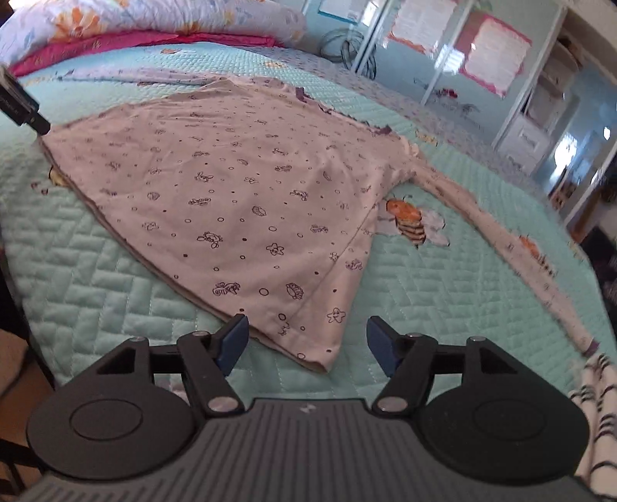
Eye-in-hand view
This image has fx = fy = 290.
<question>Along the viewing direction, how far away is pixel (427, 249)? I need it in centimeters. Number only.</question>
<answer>29.2</answer>
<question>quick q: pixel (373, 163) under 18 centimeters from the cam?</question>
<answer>no</answer>
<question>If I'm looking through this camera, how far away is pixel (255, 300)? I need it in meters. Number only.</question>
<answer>0.177</answer>
